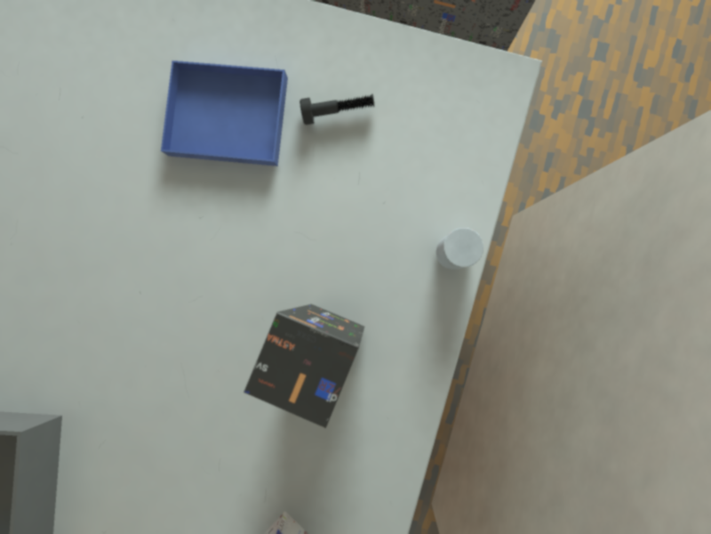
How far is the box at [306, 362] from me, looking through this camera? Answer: ~13.9 in.
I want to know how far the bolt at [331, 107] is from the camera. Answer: ~21.2 in.
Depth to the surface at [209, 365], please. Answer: ~21.7 in.
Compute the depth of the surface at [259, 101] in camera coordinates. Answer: ~22.1 in.
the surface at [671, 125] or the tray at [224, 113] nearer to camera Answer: The tray at [224, 113].
